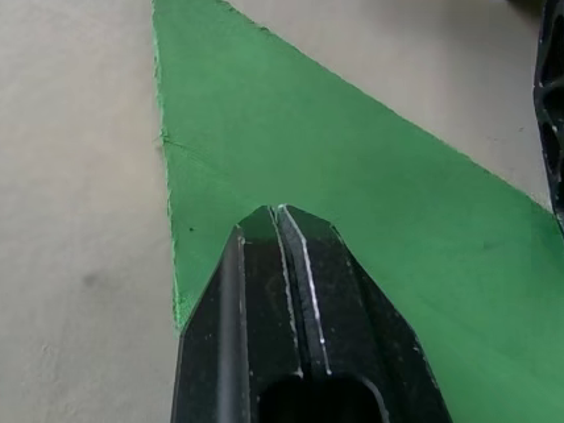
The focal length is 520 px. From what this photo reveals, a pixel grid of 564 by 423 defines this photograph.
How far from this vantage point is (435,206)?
0.113m

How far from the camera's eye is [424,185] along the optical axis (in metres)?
0.114

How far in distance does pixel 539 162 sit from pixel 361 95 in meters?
0.042

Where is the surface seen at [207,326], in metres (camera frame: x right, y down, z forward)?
(-0.010, 0.015, 0.066)

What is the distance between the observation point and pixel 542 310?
0.106 metres

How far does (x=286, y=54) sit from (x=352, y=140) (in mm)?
27

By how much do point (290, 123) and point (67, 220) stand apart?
0.051m

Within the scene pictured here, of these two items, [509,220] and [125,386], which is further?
[509,220]

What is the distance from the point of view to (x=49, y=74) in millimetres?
112

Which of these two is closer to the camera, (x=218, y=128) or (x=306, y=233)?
(x=306, y=233)

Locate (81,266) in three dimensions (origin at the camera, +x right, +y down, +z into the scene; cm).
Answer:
(-3.9, 1.1, 9.7)

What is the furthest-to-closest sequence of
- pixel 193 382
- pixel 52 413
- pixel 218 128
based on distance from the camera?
pixel 218 128, pixel 52 413, pixel 193 382

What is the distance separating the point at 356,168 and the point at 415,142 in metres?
0.017

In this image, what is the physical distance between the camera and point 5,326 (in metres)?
0.091

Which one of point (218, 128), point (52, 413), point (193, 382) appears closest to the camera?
point (193, 382)

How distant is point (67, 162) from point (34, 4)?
0.046 metres

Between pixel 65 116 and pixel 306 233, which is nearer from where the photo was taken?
pixel 306 233

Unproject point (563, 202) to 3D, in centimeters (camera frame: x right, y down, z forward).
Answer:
(6.0, -0.2, 11.6)

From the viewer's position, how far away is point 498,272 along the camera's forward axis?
0.355 ft

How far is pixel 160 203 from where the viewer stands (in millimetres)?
103

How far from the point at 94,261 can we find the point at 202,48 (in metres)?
0.056

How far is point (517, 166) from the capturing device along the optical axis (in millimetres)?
120

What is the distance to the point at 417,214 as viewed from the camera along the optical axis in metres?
0.111
